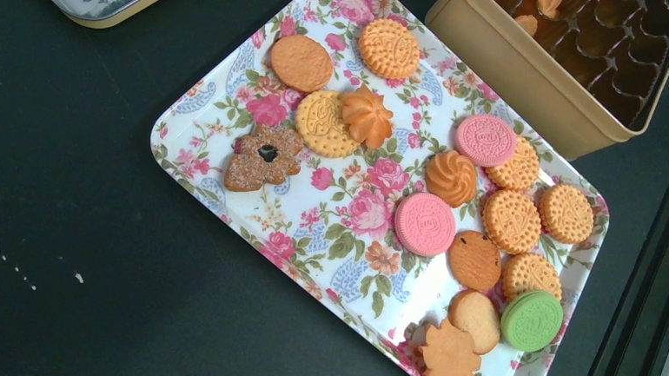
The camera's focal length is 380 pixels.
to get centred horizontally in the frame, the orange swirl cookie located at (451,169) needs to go left.
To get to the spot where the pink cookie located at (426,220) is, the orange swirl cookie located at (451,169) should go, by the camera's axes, 2.0cm to the left, 3.6cm down and 0.9cm back.
